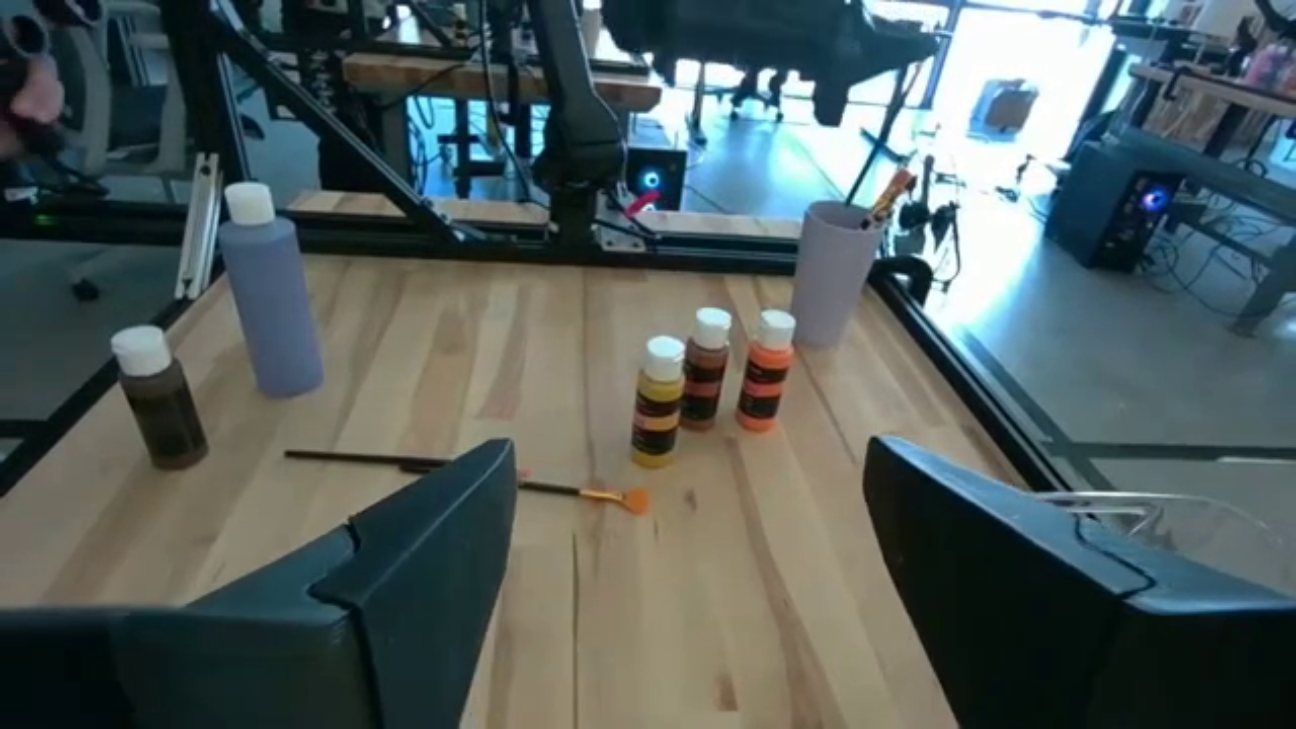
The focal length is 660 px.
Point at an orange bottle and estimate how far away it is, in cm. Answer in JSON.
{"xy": [772, 353], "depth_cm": 50.6}
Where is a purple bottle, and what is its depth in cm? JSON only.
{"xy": [258, 235], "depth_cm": 45.4}
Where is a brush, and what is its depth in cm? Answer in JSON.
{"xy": [632, 499], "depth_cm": 46.4}
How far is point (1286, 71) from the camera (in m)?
2.65
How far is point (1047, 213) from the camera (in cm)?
339.5
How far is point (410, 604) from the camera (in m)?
0.07
